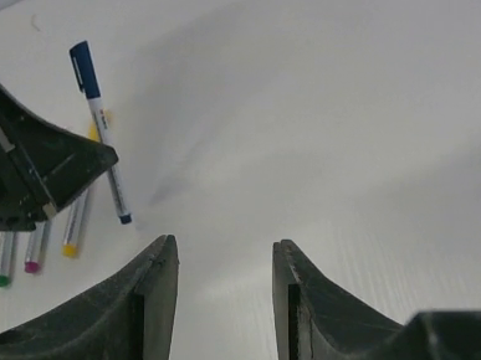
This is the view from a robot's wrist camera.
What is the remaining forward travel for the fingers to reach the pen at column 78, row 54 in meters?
About 0.215 meters
